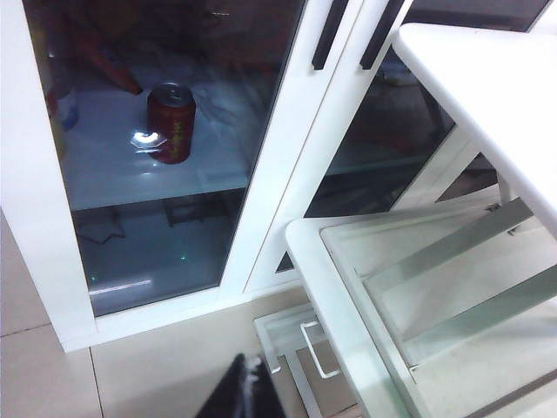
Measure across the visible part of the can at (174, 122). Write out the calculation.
Actual size ≈ 6.4 cm
Edge pixels: (148, 122), (193, 122)
Size in pixels = 193 - 148 = 45 px
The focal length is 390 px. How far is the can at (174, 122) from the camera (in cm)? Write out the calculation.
Distance from the camera = focal length * actual size / size in pixels = 390 * 6.4 / 45 = 55.5 cm
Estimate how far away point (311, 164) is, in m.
0.651
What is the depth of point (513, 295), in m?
0.520
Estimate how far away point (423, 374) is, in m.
0.599
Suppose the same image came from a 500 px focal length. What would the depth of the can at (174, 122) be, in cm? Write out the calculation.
Distance from the camera = focal length * actual size / size in pixels = 500 * 6.4 / 45 = 71.1 cm
